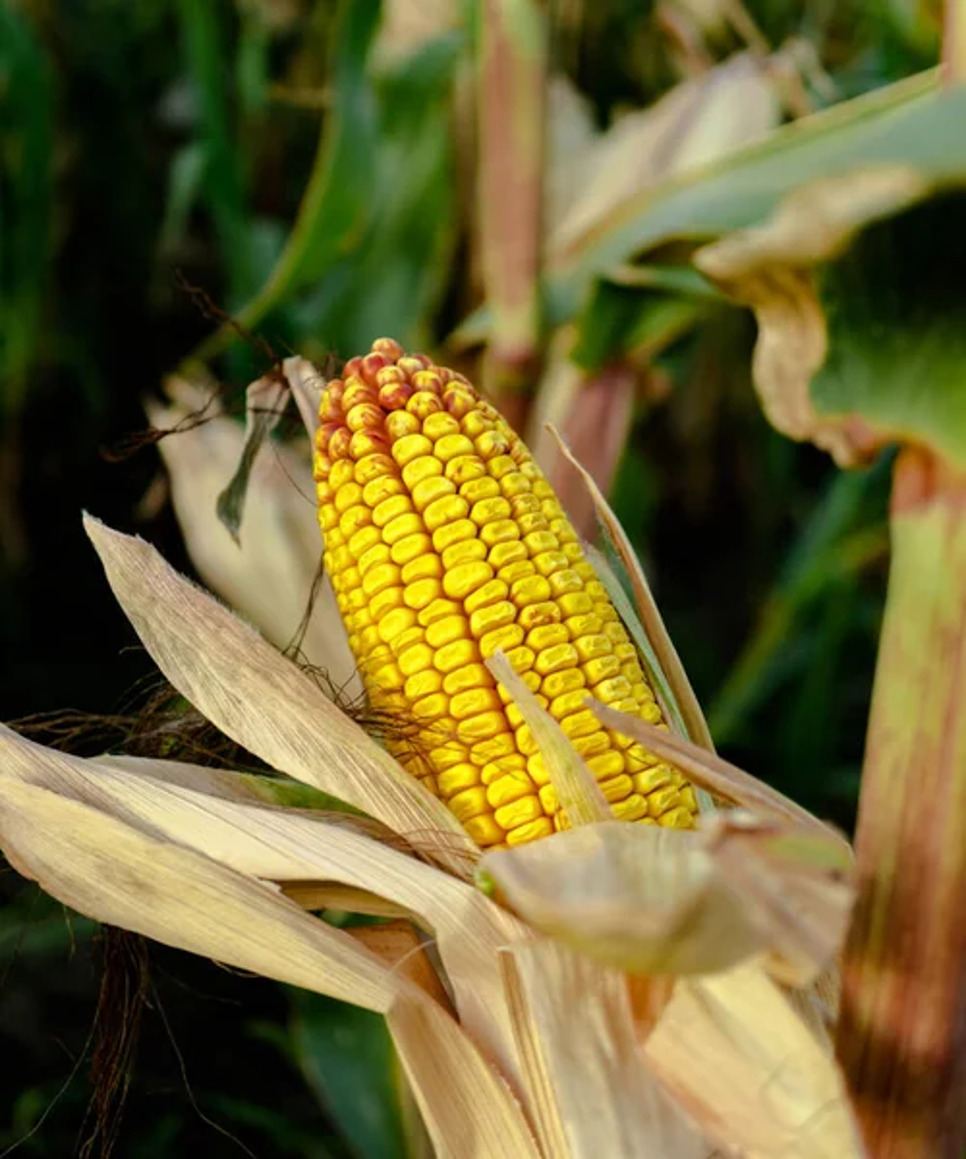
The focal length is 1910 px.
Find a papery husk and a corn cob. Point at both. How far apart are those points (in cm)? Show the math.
Papery husk: at (271, 700), depth ≈ 42.0 cm
Corn cob: at (472, 597), depth ≈ 41.4 cm
Offset across the image ≈ 5.0 cm
Depth offset = 42.0 − 41.4 = 0.6 cm
Total distance = √(offset across the image² + depth offset²) = √(5.0² + 0.6²) = 5.0 cm
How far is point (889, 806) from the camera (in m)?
0.379
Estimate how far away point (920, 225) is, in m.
0.356
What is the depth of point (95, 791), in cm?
40.8
